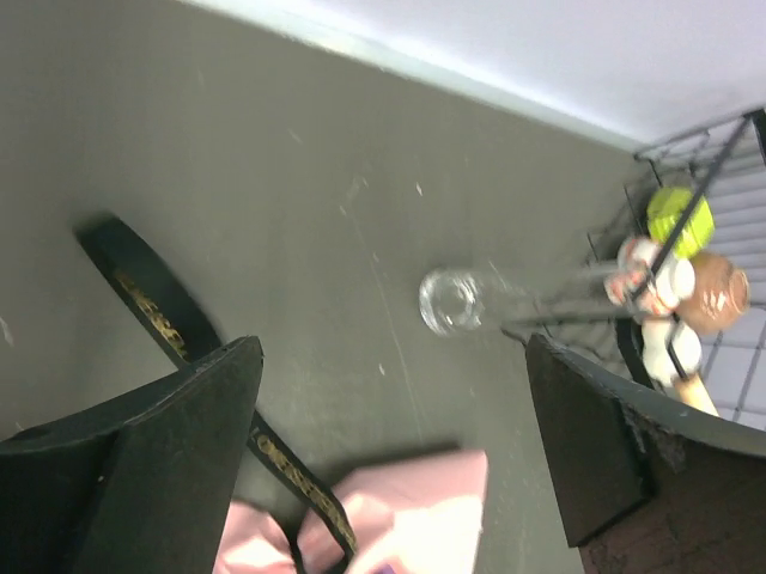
- how far do the fingers have to go forward to get to the black ribbon @ <128, 263>
Tell me briefly.
- Roughly 14.8 cm ahead of the tips.
- is the black ribbon @ <128, 263> left of the jaws
Reply YES or NO.
- YES.
